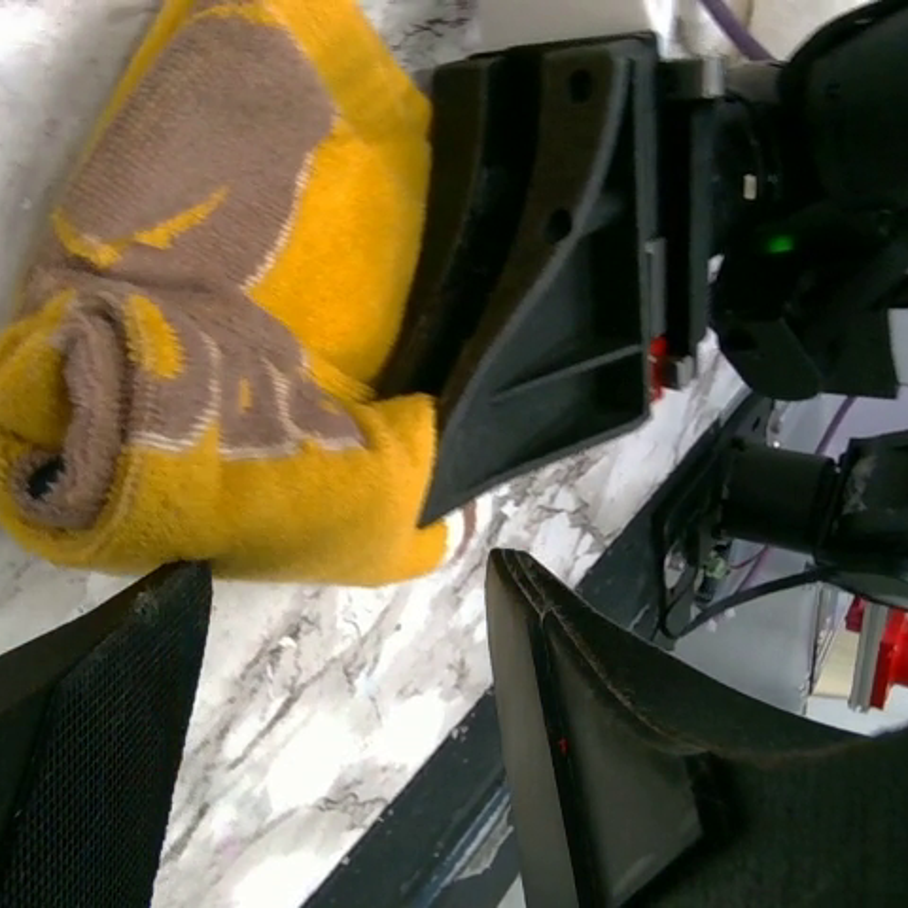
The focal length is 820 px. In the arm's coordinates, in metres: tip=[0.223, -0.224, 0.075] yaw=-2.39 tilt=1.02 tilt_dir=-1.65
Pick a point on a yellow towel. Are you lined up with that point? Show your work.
Yellow towel: pixel (186, 439)
Going straight down, the gripper lands at: (266, 540)
Error right in the picture ≈ -0.016 m
Error up in the picture ≈ 0.023 m
Picture right, in the arm's axes = (cos(yaw), sin(yaw)) = (cos(-2.39), sin(-2.39)) = (-0.731, -0.683)
Picture up, in the arm's axes = (-sin(yaw), cos(yaw)) = (0.683, -0.731)
Move = error right × picture right + error up × picture up = -0.016 × (-0.731, -0.683) + 0.023 × (0.683, -0.731) = (0.027, -0.006) m
New position = tip + move = (0.223, -0.224) + (0.027, -0.006) = (0.250, -0.230) m
Distance to move = √(0.027² + (-0.006)²) = 0.028 m
Lined up (within 0.02 m)? 0.028 ≥ 0.02, so no
